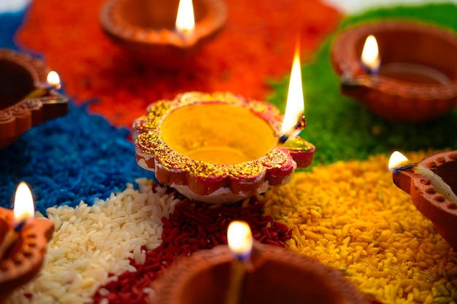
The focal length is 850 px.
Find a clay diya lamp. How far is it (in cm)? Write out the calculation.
Location: (217, 146)
Opposite edges: (134, 135), (311, 159)
Apparent size = sqrt((311 - 134)**2 + (159 - 135)**2) = 179 px
Actual size ~ 7.8 cm
Distance from the camera = focal length * actual size / apparent size = 850 * 7.8 / 179 = 37.0 cm
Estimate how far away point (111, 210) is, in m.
0.36
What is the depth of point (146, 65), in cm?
46.4
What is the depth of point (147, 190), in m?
0.37
